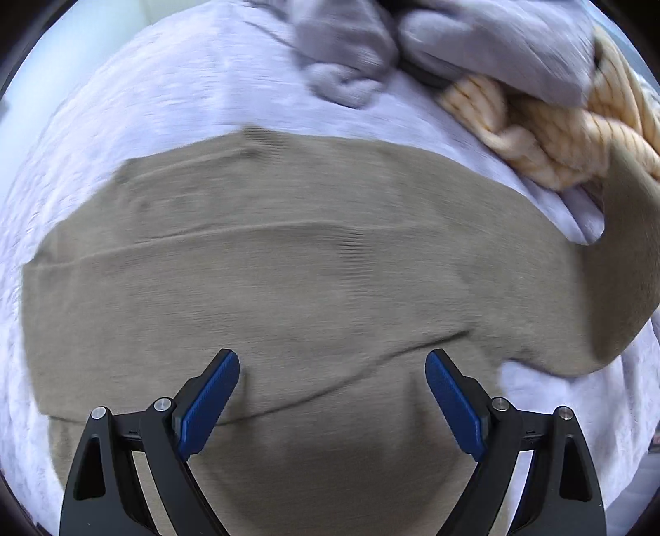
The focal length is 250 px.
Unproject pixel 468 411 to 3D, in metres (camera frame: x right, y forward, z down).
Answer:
(0.046, 0.067, 0.045)

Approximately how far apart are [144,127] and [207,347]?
0.868ft

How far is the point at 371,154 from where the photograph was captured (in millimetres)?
188

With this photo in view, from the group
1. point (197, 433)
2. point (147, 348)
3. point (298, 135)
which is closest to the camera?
point (197, 433)

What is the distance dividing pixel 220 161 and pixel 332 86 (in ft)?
0.439

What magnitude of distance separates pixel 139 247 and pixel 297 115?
0.180 meters

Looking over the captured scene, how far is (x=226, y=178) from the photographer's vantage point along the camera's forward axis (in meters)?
0.179

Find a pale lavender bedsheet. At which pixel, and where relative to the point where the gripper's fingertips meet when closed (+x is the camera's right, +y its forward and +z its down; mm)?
[136,124], offset (-236, 69, -221)

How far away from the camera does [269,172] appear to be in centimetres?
18.2

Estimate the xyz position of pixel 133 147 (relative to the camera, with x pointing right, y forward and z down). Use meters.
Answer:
(-0.215, 0.189, -0.141)

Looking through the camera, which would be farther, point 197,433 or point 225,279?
point 225,279

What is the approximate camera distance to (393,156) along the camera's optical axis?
18.8 centimetres

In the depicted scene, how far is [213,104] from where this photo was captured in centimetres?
20.8

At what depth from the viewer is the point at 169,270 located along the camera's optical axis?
0.513 ft

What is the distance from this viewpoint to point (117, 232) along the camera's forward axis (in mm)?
163

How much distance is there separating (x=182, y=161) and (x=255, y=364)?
0.185 m

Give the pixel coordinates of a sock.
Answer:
(289,268)

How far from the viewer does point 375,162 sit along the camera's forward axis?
186mm

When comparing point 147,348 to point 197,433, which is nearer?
point 197,433
